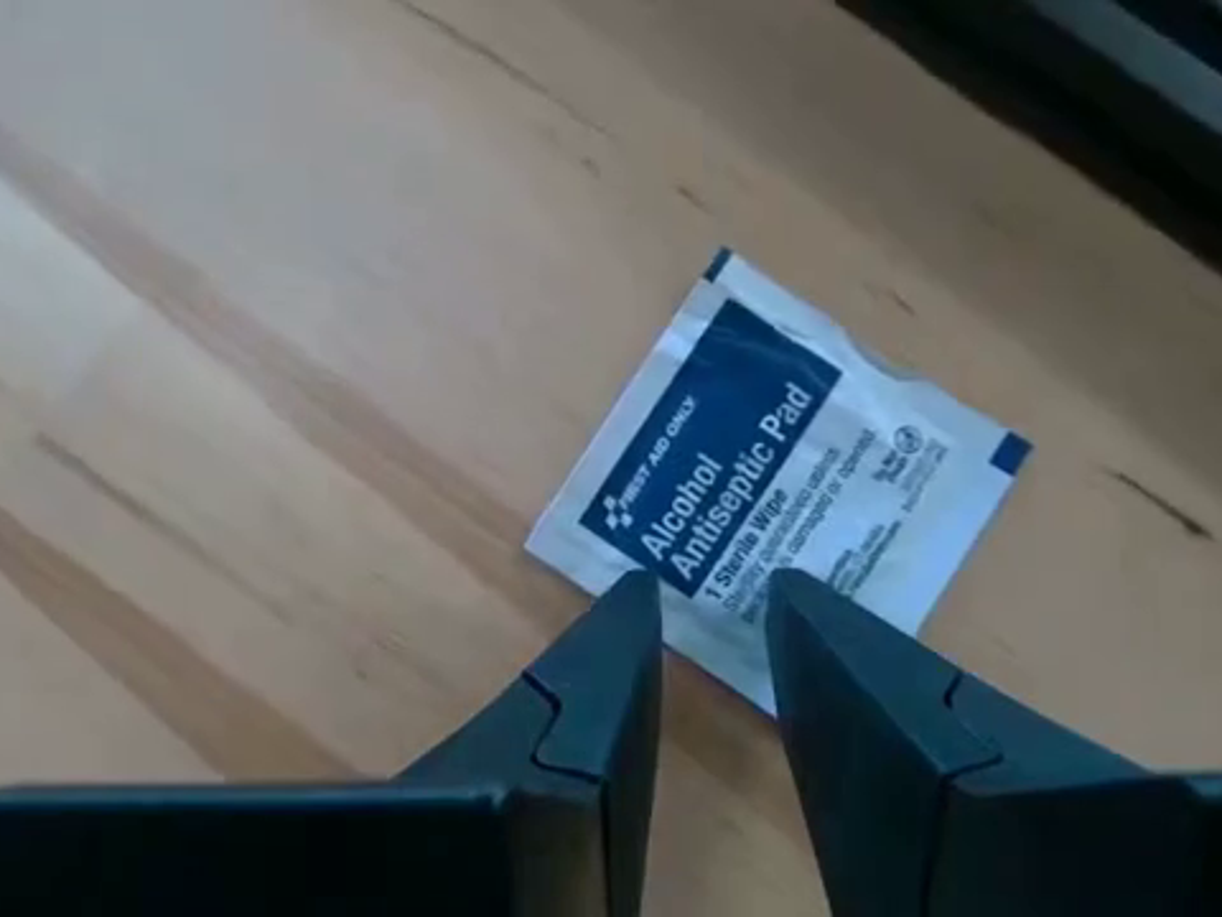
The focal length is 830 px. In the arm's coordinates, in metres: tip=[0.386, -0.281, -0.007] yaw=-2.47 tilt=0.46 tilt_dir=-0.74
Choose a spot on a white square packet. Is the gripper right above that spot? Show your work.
White square packet: at (772, 485)
Going straight down, the gripper lands at: (728, 601)
Offset right in the picture ≈ 0.006 m
Offset up in the picture ≈ 0.016 m
Picture right, in the arm's axes = (cos(yaw), sin(yaw)) = (cos(-2.47), sin(-2.47)) = (-0.783, -0.622)
Picture up, in the arm's axes = (-sin(yaw), cos(yaw)) = (0.622, -0.783)
Move = offset right × picture right + offset up × picture up = 0.006 × (-0.783, -0.622) + 0.016 × (0.622, -0.783) = (0.005, -0.016) m
Target = tip + move = (0.386, -0.281) + (0.005, -0.016) = (0.391, -0.297) m
Distance to move = √(0.005² + (-0.016)²) = 0.017 m
Lined up (within 0.02 m)? 0.017 < 0.02, so yes
